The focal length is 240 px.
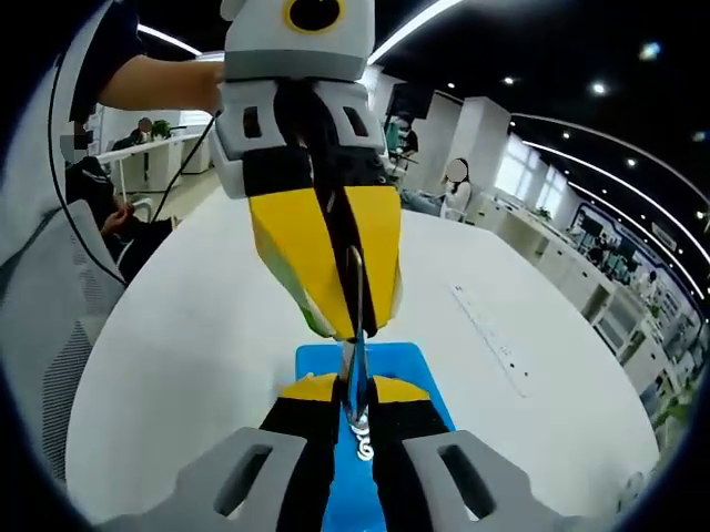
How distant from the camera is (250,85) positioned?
7.8 centimetres

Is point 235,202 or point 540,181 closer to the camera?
point 235,202

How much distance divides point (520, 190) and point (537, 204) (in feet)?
2.62

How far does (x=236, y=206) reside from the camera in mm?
537

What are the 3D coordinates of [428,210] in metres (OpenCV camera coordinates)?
(0.688, -0.590, 2.130)

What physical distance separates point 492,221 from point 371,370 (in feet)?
11.12

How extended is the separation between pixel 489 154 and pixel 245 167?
4.78 meters

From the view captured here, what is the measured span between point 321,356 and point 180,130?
4.83m

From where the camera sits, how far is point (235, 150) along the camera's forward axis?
0.07 meters

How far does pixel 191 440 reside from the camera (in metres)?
0.12

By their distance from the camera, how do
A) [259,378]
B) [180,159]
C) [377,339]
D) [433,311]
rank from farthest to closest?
1. [180,159]
2. [433,311]
3. [377,339]
4. [259,378]

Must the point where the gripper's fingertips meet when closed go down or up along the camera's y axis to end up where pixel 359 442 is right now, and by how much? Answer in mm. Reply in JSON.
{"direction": "down", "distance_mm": 91}

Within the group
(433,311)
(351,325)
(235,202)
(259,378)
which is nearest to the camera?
(351,325)

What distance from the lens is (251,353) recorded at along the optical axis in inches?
8.89

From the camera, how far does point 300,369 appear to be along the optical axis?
0.18 metres

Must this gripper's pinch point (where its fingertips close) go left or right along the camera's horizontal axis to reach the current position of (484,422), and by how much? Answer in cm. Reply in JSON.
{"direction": "right", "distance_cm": 14.7}

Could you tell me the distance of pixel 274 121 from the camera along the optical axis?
0.08 metres

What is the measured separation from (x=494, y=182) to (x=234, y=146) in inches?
197.59

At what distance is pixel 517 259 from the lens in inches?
30.20

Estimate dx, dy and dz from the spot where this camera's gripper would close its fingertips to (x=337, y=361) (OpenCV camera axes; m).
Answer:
(-0.022, 0.023, 0.082)

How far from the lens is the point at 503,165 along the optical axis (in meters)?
4.05

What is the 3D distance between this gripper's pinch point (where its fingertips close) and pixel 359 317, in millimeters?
73

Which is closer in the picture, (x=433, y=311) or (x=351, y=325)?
(x=351, y=325)

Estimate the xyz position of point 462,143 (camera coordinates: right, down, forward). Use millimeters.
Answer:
(1954, -2385, 3592)

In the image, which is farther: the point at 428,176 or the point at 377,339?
the point at 428,176

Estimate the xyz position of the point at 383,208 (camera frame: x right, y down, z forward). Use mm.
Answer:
(9, -22, 79)

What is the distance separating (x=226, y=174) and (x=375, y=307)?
67 millimetres
